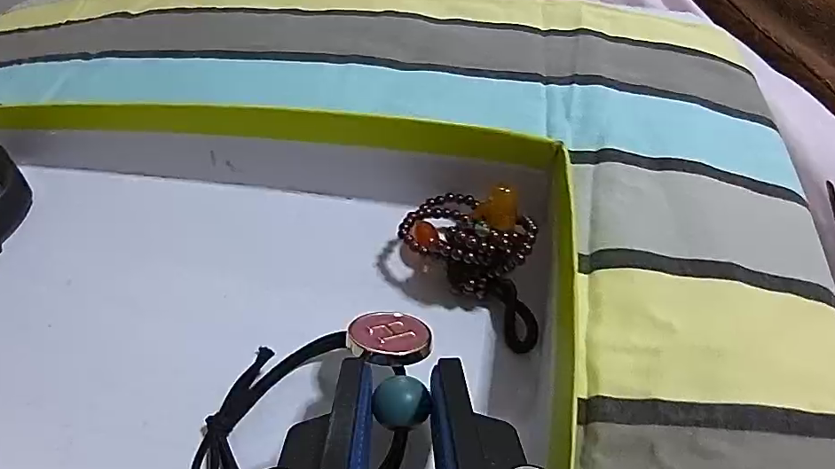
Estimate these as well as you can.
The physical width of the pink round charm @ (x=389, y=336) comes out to 2.0 centimeters.
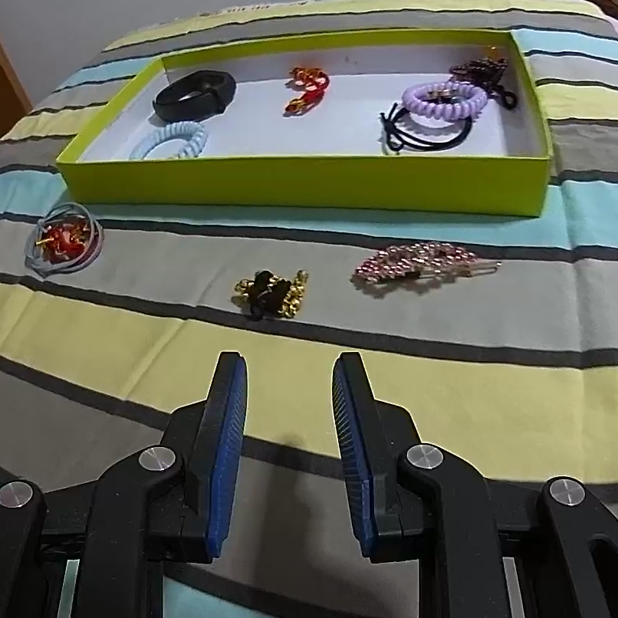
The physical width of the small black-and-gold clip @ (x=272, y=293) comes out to 2.0 centimeters.
